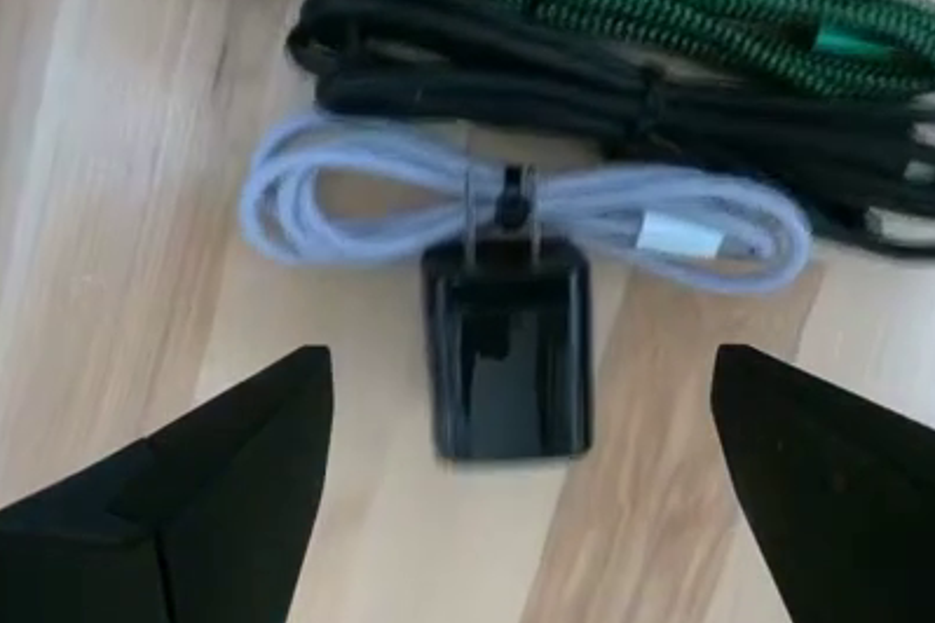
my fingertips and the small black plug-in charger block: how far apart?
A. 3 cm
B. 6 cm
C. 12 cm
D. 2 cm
A
